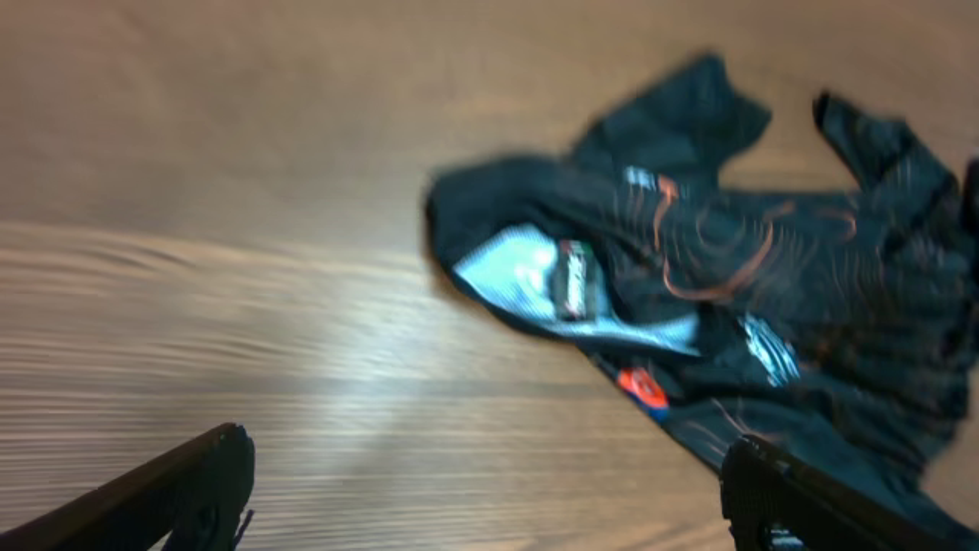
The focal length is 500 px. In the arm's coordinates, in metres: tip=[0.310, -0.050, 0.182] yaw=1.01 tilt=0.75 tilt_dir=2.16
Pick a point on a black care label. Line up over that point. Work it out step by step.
Black care label: pixel (575, 270)
Going straight down, the gripper lands at: (360, 408)
Offset right in the picture ≈ 0.127 m
Offset up in the picture ≈ 0.086 m
Picture right, in the arm's axes = (cos(yaw), sin(yaw)) = (cos(1.01), sin(1.01)) = (0.532, 0.847)
Picture up, in the arm's axes = (-sin(yaw), cos(yaw)) = (-0.847, 0.532)
Move = offset right · picture right + offset up · picture up = 0.127 · (0.532, 0.847) + 0.086 · (-0.847, 0.532) = (-0.005, 0.153) m
New position = tip + move = (0.310, -0.050) + (-0.005, 0.153) = (0.305, 0.103) m
Length of the move = √((-0.005)² + 0.153²) = 0.153 m
Lined up before moving (within 0.02 m)? 0.153 ≥ 0.02, so no
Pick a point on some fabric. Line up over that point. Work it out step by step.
Fabric: pixel (817, 280)
Going straight down, the gripper lands at: (360, 408)
Offset right in the picture ≈ 0.343 m
Offset up in the picture ≈ 0.095 m
Picture right, in the arm's axes = (cos(yaw), sin(yaw)) = (cos(1.01), sin(1.01)) = (0.532, 0.847)
Picture up, in the arm's axes = (-sin(yaw), cos(yaw)) = (-0.847, 0.532)
Move = offset right · picture right + offset up · picture up = 0.343 · (0.532, 0.847) + 0.095 · (-0.847, 0.532) = (0.102, 0.341) m
New position = tip + move = (0.310, -0.050) + (0.102, 0.341) = (0.412, 0.291) m
Length of the move = √(0.102² + 0.341²) = 0.356 m
Lined up before moving (within 0.02 m)? 0.356 ≥ 0.02, so no
